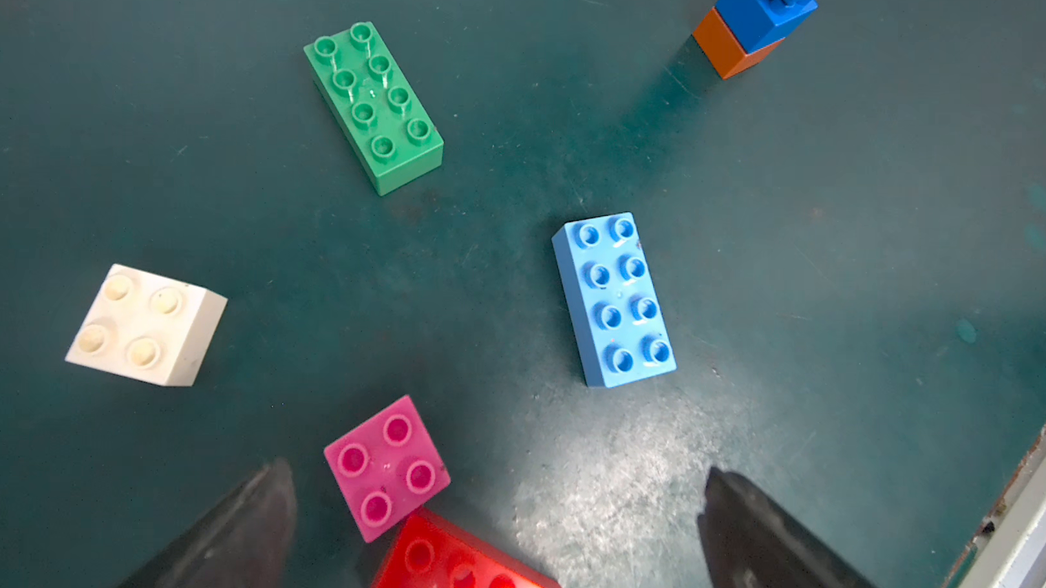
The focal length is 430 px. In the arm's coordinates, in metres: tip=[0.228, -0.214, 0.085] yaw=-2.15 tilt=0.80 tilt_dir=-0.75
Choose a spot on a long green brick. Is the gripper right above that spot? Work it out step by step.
Long green brick: at (395, 139)
Going straight down, the gripper lands at: (466, 459)
Offset right in the image ≈ -0.033 m
Offset up in the image ≈ 0.115 m
Image right, in the arm's axes = (cos(yaw), sin(yaw)) = (cos(-2.15), sin(-2.15)) = (-0.547, -0.837)
Image up, in the arm's axes = (-sin(yaw), cos(yaw)) = (0.837, -0.547)
Move = offset right × image right + offset up × image up = -0.033 × (-0.547, -0.837) + 0.115 × (0.837, -0.547) = (0.114, -0.035) m
Target = tip + move = (0.228, -0.214) + (0.114, -0.035) = (0.342, -0.249) m
Length of the move = √(0.114² + (-0.035)²) = 0.119 m
Lined up (within 0.02 m)? 0.119 ≥ 0.02, so no
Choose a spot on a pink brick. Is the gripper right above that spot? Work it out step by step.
Pink brick: at (386, 464)
Going straight down, the gripper lands at: (466, 459)
Offset right in the image ≈ -0.028 m
Offset up in the image ≈ 0.001 m
Image right, in the arm's axes = (cos(yaw), sin(yaw)) = (cos(-2.15), sin(-2.15)) = (-0.547, -0.837)
Image up, in the arm's axes = (-sin(yaw), cos(yaw)) = (0.837, -0.547)
Move = offset right × image right + offset up × image up = -0.028 × (-0.547, -0.837) + 0.001 × (0.837, -0.547) = (0.016, 0.023) m
Target = tip + move = (0.228, -0.214) + (0.016, 0.023) = (0.244, -0.191) m
Length of the move = √(0.016² + 0.023²) = 0.028 m
Lined up (within 0.02 m)? 0.028 ≥ 0.02, so no
